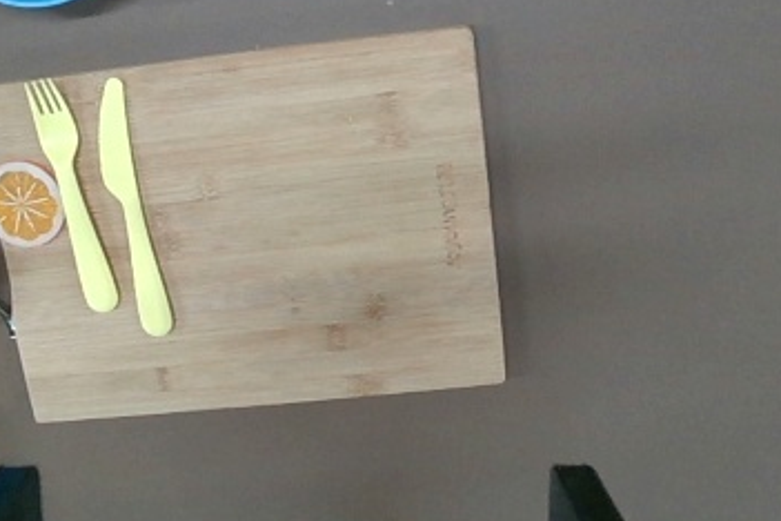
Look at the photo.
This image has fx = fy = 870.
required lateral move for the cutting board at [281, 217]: Left
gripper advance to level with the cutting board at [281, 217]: 401 millimeters
